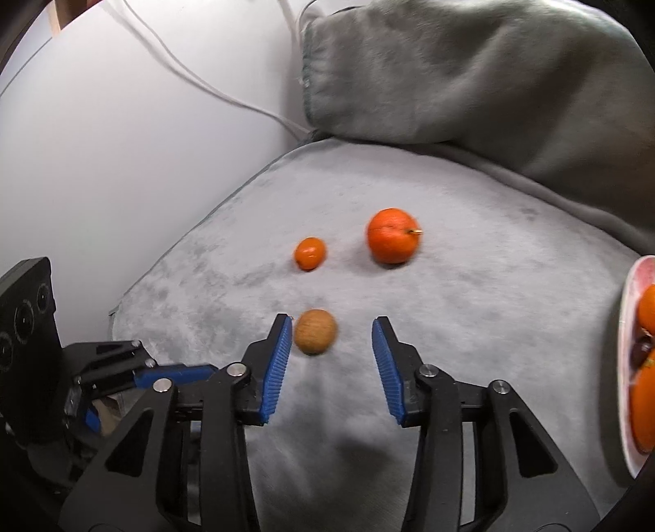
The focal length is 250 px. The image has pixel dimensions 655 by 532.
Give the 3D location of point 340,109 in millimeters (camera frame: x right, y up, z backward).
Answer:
(15, 198, -295)

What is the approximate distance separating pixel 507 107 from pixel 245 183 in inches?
13.67

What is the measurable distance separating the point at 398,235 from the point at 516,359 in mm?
116

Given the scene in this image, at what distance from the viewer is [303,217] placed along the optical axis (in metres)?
0.256

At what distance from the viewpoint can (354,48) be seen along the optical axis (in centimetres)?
22.7

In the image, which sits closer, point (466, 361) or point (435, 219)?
point (466, 361)

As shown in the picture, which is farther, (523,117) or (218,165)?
(218,165)

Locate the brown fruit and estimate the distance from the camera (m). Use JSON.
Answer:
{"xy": [315, 330], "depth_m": 0.152}

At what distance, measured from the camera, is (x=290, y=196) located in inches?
11.35

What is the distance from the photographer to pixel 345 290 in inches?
7.33

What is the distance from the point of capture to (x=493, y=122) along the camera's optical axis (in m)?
0.179

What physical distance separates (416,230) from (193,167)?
11.55 inches

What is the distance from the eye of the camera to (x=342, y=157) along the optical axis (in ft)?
1.030

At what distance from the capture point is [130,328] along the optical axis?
224mm

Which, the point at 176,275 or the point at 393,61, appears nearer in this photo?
the point at 393,61

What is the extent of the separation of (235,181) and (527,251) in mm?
370

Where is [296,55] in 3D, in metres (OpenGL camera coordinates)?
(-0.052, 0.320, -0.299)

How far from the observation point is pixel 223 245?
26.4 centimetres
